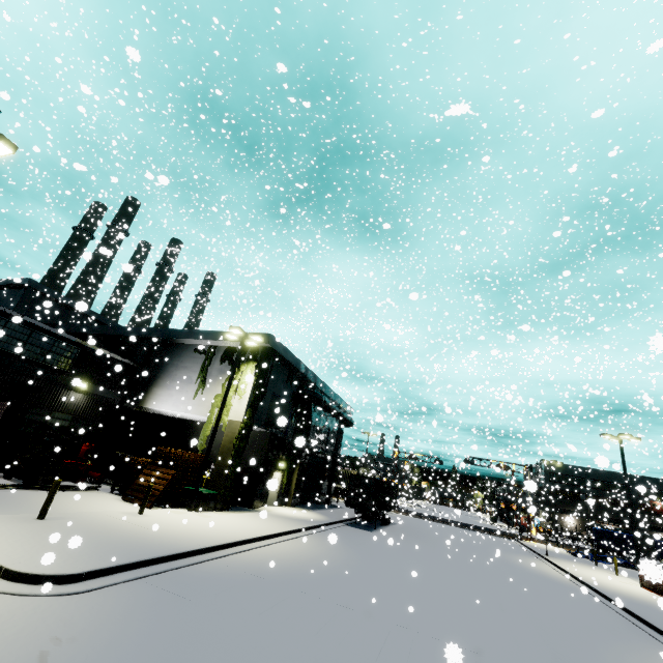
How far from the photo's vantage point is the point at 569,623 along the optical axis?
12.0 m

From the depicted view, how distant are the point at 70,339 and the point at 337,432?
27.1m

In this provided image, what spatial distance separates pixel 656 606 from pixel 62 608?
25.4 metres

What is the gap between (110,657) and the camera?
5.29m

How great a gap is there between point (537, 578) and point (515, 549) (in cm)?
1508

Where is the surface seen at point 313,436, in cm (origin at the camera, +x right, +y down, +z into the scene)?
(-175, 1013, 3192)

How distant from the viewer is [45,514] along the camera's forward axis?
1073 centimetres

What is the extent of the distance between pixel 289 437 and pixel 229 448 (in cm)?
825

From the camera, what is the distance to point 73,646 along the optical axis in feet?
17.6

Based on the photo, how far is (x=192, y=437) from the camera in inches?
1023

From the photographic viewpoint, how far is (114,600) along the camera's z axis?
711 cm

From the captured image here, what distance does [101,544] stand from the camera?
31.2 ft

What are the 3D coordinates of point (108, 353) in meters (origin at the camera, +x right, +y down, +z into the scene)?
(-14.74, 1.47, 21.89)

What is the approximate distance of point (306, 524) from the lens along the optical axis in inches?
781

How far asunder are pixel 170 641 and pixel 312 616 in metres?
3.62

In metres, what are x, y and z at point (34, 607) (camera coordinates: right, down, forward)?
(-5.59, 5.20, 6.24)

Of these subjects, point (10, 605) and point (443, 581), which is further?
point (443, 581)

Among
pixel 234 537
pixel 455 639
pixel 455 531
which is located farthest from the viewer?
pixel 455 531

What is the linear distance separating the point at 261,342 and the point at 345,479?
3725 centimetres

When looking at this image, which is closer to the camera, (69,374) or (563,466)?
(69,374)

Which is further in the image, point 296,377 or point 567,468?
point 567,468

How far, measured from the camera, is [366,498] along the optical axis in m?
25.4

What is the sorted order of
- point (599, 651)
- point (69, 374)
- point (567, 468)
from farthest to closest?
point (567, 468), point (69, 374), point (599, 651)
